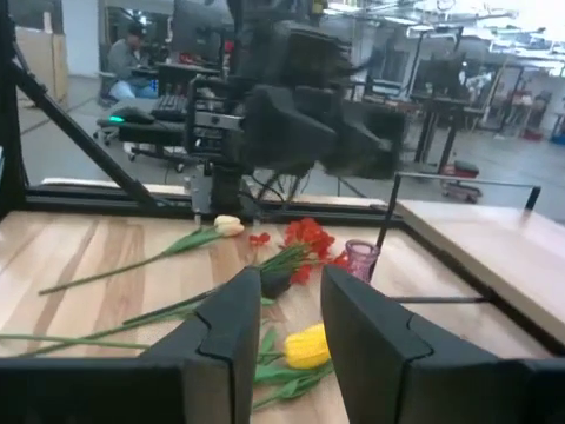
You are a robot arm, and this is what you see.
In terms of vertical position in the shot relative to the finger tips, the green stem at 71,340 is further down.
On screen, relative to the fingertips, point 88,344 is lower.
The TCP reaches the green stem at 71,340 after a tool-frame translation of 0.194 meters to the left, 0.196 meters down and 0.214 meters forward.
